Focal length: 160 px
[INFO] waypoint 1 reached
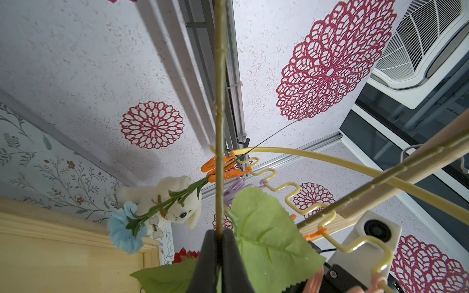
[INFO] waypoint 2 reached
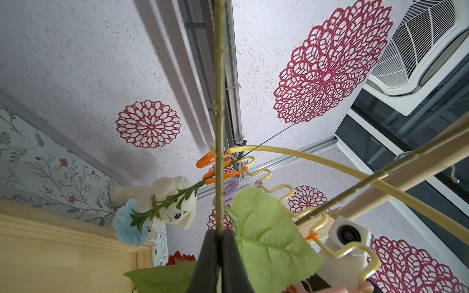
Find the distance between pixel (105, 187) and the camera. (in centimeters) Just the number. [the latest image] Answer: 43.7
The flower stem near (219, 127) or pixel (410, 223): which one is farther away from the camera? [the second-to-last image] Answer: pixel (410, 223)
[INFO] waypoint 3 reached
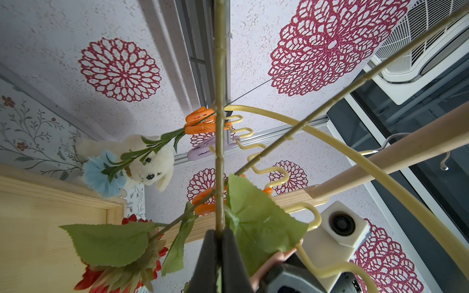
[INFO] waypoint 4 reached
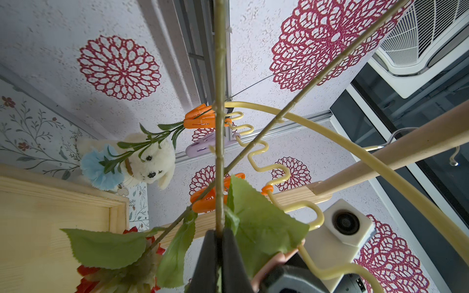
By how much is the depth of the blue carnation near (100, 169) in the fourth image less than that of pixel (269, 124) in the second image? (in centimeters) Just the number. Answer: 29.9
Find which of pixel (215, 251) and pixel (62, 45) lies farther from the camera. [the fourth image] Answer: pixel (62, 45)
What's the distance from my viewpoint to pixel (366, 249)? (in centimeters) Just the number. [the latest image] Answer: 62.0
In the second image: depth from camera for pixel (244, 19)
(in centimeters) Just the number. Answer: 34.3
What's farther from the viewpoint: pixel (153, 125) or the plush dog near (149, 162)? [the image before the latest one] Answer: pixel (153, 125)
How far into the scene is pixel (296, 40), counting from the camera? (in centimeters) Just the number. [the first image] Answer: 42.4
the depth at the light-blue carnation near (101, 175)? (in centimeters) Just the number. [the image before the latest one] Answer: 33.5
